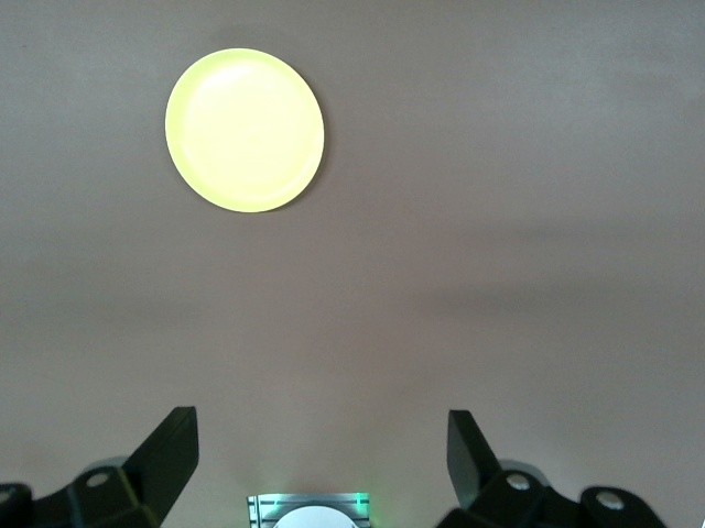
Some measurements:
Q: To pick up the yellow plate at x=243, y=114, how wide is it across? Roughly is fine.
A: 18 centimetres
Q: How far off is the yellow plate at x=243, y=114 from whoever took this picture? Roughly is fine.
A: 50 centimetres
